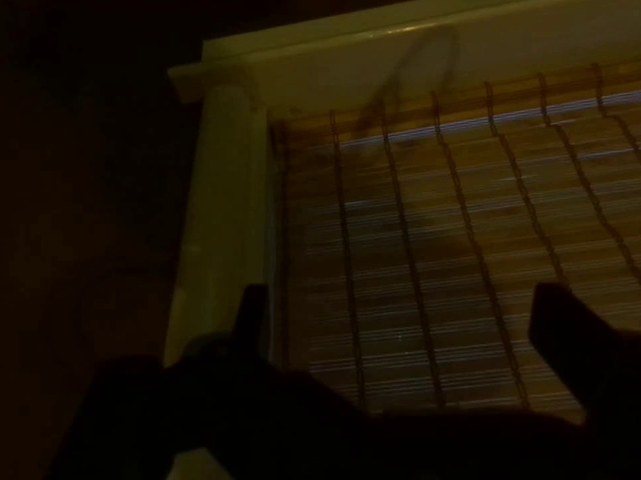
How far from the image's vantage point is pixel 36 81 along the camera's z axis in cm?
58.9

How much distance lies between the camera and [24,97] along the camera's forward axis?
0.575m

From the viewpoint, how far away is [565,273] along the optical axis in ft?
1.141

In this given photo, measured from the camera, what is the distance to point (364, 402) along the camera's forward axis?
12.40 inches
